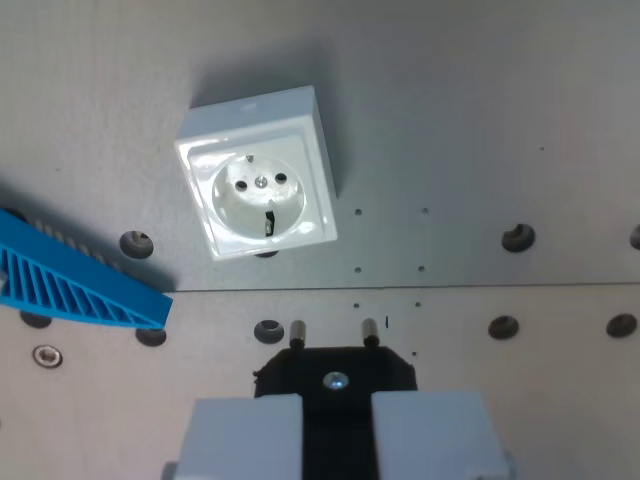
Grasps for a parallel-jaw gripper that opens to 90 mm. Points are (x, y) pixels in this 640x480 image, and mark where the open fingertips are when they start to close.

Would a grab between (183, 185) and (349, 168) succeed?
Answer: Yes

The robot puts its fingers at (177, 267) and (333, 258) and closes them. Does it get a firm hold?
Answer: No

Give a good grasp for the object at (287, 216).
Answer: [[180, 185], [348, 152]]

